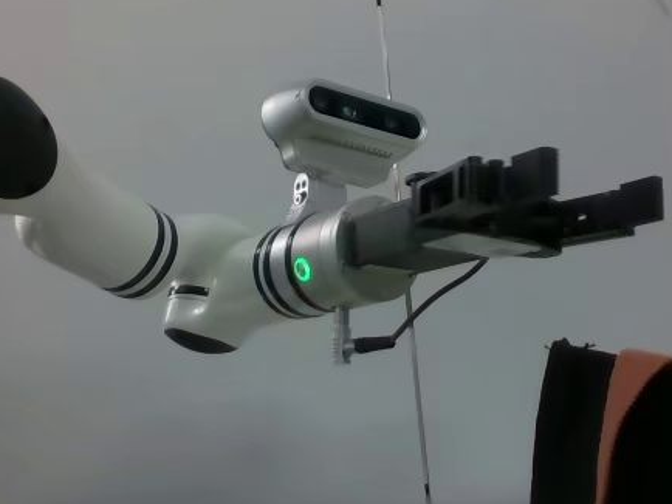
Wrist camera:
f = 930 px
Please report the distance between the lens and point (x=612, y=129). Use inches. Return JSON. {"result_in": 30.9}
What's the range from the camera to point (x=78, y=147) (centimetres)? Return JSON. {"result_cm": 77.6}
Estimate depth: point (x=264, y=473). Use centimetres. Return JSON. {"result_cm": 79.0}
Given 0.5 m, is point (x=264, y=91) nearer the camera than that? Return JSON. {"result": false}
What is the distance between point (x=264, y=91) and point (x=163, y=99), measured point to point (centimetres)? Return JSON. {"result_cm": 8.2}
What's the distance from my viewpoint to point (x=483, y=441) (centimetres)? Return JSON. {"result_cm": 79.1}
